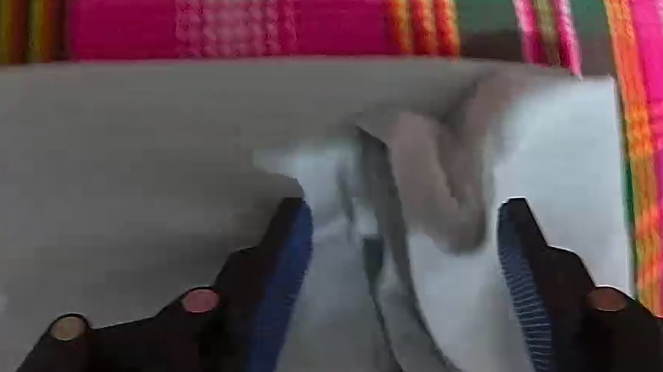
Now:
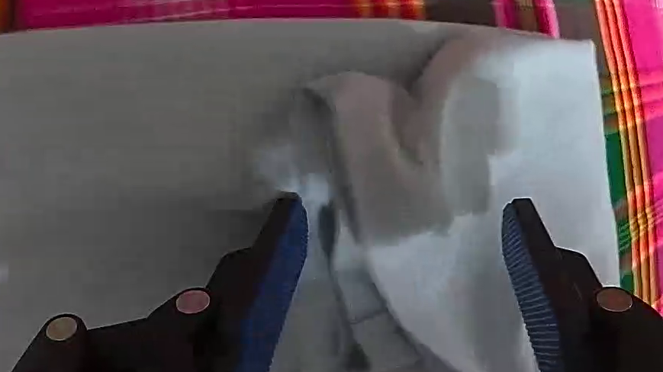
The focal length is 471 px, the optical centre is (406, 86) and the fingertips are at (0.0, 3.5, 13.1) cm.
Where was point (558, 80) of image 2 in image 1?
[581, 117]
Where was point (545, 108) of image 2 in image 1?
[571, 144]
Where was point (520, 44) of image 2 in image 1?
[550, 83]
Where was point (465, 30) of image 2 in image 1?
[499, 67]
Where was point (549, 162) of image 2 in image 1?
[573, 195]
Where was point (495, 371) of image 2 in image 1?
out of view
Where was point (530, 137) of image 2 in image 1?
[557, 172]
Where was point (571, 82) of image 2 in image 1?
[592, 118]
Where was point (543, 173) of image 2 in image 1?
[567, 205]
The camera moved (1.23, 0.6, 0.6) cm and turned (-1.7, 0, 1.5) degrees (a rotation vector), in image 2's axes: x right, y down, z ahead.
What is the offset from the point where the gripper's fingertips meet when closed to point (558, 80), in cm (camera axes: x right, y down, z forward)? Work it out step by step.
Match in image 1: (581, 117)
Lens distortion: too large to triangulate
Estimated depth: about 15.9 cm
Right of the camera: about 5.3 cm
Down from the camera: about -0.2 cm
From the fingertips = (right, down, depth) - fingertips = (5.3, -0.2, 15.9) - (0.0, 3.5, 13.1) = (5.3, -3.7, 2.8) cm
Between the fingers? no
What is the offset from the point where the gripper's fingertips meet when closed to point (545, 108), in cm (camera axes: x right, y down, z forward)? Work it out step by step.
Match in image 1: (571, 144)
Lens distortion: too large to triangulate
Estimated depth: about 15.4 cm
Right of the camera: about 4.7 cm
Down from the camera: about 0.8 cm
From the fingertips = (right, down, depth) - fingertips = (4.7, 0.8, 15.4) - (0.0, 3.5, 13.1) = (4.7, -2.7, 2.3) cm
Between the fingers? no
